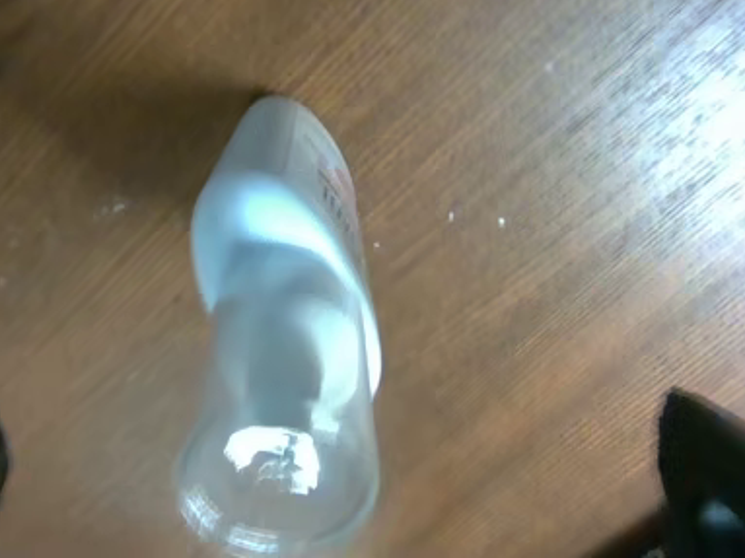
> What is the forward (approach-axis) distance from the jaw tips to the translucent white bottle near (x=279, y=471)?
6 mm
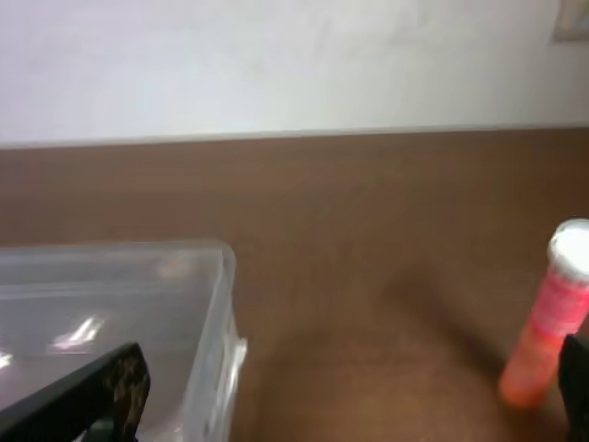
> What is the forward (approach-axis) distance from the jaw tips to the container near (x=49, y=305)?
164 mm
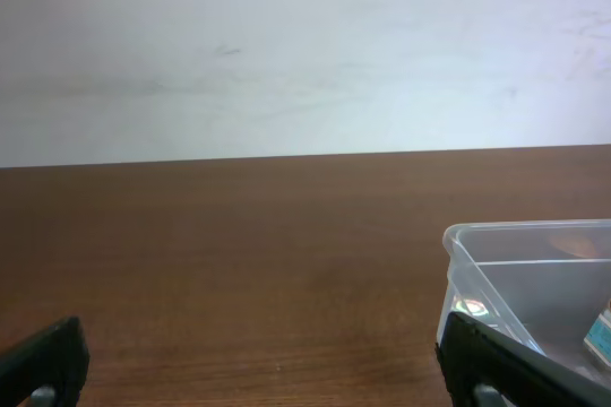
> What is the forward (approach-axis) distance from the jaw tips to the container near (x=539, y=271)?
144 mm
